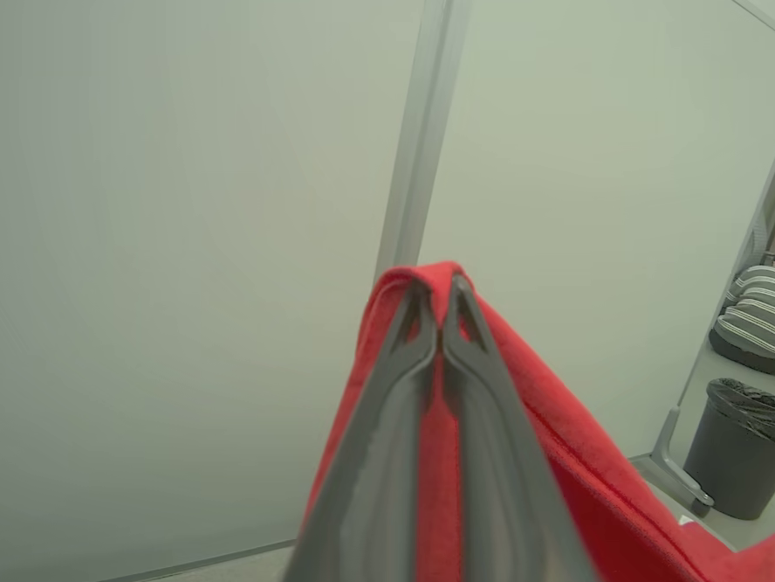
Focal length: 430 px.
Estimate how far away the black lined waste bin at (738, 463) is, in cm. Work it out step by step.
Real size ≈ 38.0 cm
Edge pixels: (717, 511), (771, 393)
Apparent size = √((771 - 717)² + (511 - 393)²) = 130 px
Distance from the camera = focal length × real size / apparent size = 430 × 38.0 / 130 = 125.7 cm
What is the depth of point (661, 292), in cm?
107.3
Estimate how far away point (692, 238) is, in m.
1.066
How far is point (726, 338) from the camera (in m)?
2.460
